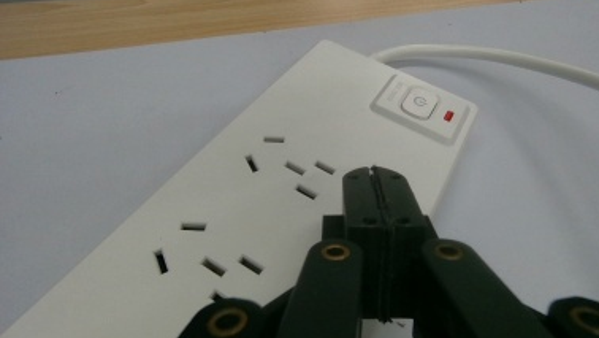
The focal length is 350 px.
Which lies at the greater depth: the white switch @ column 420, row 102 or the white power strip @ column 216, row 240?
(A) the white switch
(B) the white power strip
A
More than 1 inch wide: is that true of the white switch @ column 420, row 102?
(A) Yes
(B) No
B
